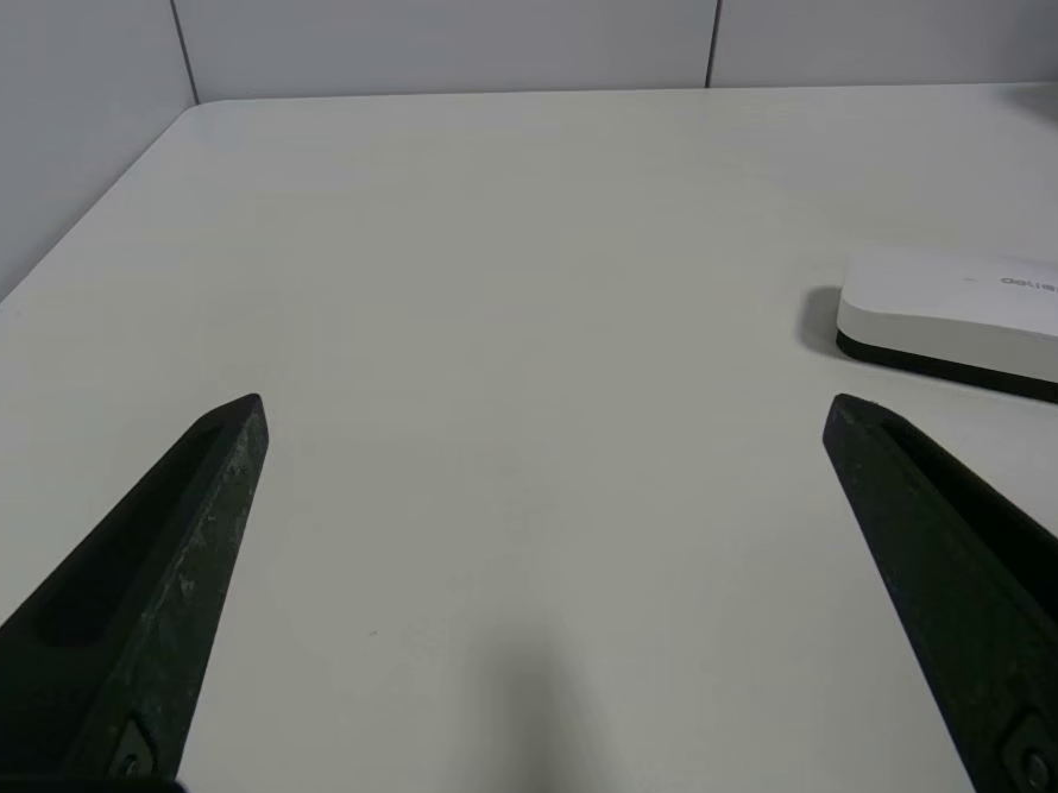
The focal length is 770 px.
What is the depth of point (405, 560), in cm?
23.9
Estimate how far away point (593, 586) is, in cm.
22.8
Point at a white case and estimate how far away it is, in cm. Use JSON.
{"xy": [1018, 333], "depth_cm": 26.9}
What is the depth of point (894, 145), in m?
0.481
